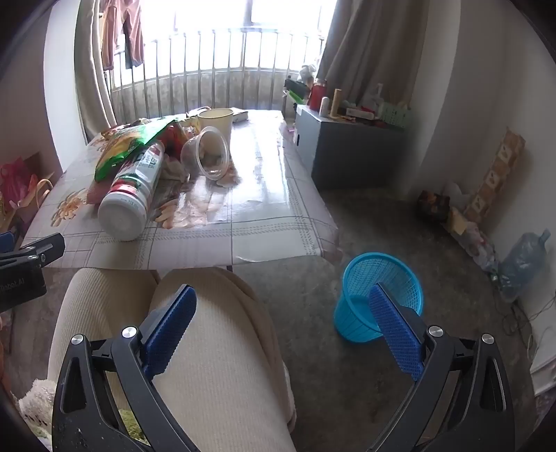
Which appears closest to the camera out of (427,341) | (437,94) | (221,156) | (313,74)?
(427,341)

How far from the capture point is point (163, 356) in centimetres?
6.8

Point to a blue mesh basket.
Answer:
(357, 320)

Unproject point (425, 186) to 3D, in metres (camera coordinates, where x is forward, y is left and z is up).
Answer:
(1.185, -0.944, 0.280)

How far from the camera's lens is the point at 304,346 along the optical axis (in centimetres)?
58.5

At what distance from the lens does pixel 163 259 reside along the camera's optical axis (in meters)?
0.207

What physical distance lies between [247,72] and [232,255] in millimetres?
2220

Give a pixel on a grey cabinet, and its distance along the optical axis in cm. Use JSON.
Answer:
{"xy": [347, 153], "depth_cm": 104.7}

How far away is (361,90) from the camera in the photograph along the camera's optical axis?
3.597 ft

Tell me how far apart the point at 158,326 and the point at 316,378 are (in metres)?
0.612

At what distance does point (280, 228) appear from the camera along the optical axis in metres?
0.253

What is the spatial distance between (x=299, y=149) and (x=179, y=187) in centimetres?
102.2

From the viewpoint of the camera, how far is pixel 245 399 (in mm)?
143

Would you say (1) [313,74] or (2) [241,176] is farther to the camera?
(1) [313,74]

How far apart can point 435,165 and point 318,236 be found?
1.309 m

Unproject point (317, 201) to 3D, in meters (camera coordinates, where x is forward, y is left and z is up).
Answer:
(0.315, -0.050, 0.040)

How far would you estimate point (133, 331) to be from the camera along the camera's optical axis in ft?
0.207

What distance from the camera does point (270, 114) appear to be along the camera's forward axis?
2.078ft

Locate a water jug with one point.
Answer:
[524, 257]

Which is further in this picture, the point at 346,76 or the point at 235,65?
the point at 235,65
